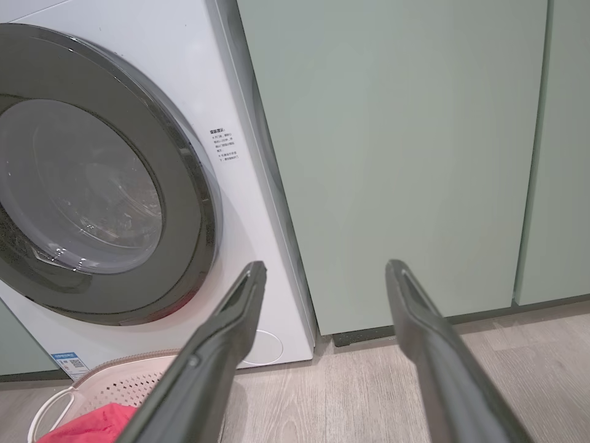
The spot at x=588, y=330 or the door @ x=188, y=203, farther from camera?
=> spot at x=588, y=330
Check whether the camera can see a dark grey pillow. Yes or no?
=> no
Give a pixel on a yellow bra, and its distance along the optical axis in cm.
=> not in this picture
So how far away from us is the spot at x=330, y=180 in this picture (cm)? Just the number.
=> 50.3
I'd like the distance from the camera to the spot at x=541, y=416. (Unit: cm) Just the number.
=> 44.6
